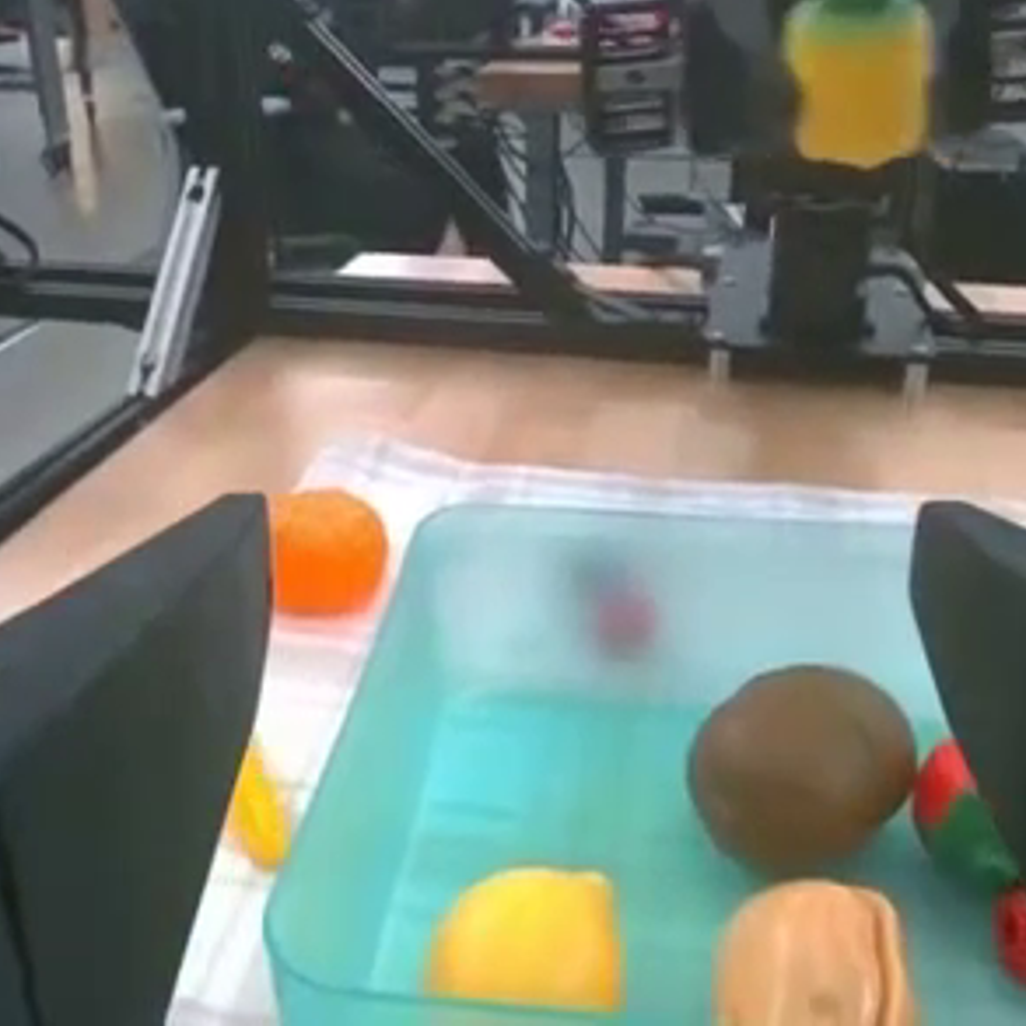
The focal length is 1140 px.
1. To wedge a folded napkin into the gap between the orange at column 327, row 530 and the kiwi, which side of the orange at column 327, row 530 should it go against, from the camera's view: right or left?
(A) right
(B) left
A
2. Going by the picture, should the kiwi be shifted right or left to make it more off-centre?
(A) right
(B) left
A
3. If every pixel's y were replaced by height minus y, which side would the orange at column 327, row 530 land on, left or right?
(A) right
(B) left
B
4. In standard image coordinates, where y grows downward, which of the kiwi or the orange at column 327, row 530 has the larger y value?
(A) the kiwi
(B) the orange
A
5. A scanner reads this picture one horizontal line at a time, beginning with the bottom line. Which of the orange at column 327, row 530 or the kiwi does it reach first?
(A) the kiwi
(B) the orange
A
